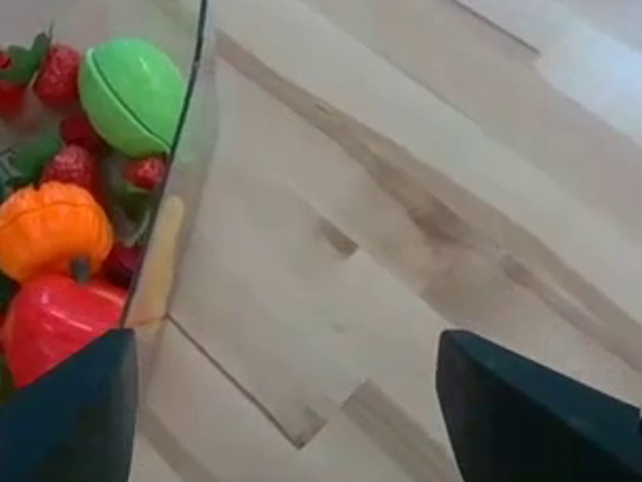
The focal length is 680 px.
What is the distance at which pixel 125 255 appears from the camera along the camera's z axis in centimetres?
29.9

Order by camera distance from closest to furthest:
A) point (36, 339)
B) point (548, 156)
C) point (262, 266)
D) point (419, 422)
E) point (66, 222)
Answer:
point (36, 339) < point (66, 222) < point (419, 422) < point (262, 266) < point (548, 156)

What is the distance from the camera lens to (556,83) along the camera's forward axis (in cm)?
36.4

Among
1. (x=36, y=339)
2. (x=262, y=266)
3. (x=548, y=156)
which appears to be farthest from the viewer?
(x=548, y=156)

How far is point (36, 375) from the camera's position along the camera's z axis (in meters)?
0.257

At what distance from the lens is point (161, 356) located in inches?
12.14

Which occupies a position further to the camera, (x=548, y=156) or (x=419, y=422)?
(x=548, y=156)

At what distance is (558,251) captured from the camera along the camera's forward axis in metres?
0.330

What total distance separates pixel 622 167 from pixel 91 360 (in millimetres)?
314

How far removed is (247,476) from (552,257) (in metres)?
0.170

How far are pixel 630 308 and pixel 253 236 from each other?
172mm

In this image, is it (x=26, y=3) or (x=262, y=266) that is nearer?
(x=262, y=266)

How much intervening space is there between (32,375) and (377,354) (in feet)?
0.483

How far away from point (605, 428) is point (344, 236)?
0.846ft

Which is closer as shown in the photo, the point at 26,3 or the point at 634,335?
the point at 634,335

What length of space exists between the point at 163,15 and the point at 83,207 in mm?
148

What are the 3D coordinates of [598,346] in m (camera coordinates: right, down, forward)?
(0.120, 0.046, 0.314)

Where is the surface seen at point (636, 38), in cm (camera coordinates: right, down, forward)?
(16.2, -10.5, 37.3)

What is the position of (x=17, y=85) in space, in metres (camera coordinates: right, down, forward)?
(-0.156, -0.080, 0.336)

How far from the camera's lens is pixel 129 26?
37.6 cm

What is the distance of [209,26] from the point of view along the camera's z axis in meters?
0.376

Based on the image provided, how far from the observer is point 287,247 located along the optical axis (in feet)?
1.079

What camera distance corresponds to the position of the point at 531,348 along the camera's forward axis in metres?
0.313
